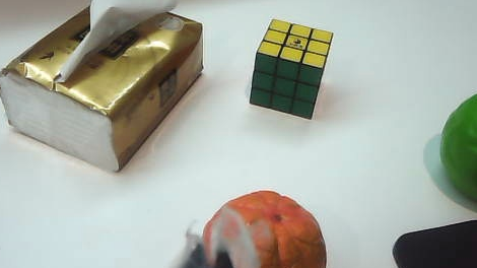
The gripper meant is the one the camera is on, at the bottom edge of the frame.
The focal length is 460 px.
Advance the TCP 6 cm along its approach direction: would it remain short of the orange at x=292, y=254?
Yes.

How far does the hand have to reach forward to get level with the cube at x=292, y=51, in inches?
11.1 in.

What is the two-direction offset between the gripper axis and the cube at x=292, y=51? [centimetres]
Right by 3.9 cm, then down by 8.4 cm.

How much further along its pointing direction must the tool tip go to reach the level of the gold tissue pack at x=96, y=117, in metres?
0.194 m.

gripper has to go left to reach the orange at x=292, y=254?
No.

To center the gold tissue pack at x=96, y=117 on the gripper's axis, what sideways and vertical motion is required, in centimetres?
Left by 9.8 cm, then down by 9.3 cm.

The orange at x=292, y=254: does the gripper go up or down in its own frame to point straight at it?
Down.

